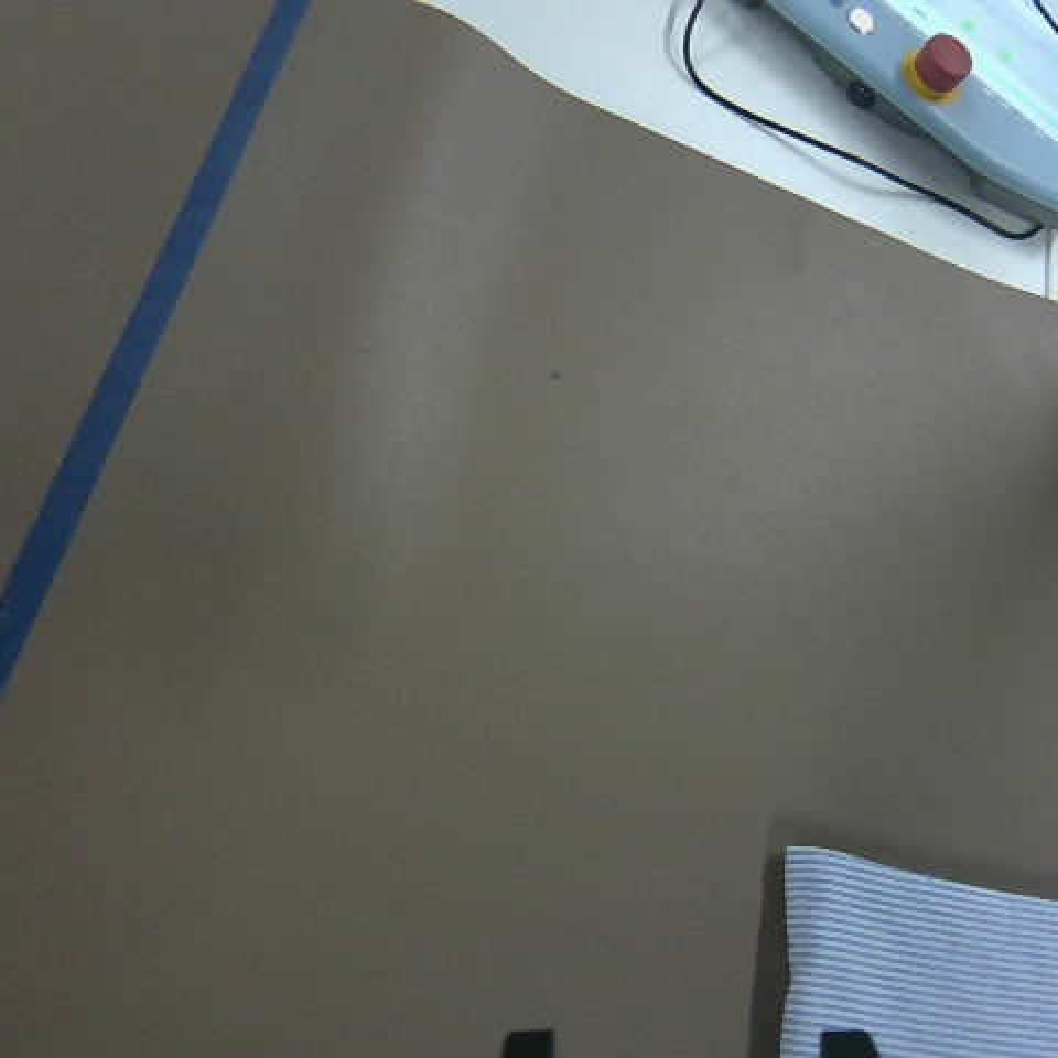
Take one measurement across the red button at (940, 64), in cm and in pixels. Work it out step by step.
Real span ≈ 2.9 cm
Edges: (922, 83), (961, 44)
Apparent span = √((961 - 922)² + (83 - 44)²) = 55 px
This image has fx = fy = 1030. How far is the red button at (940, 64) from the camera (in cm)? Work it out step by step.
Depth = focal length × real span / apparent span = 1030 × 2.9 / 55 = 54.3 cm
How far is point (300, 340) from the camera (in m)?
0.31
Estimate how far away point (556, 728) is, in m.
0.30
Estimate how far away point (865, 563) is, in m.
0.36
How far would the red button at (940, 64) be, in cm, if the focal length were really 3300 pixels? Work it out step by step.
Depth = focal length × real span / apparent span = 3300 × 2.9 / 55 = 174.0 cm
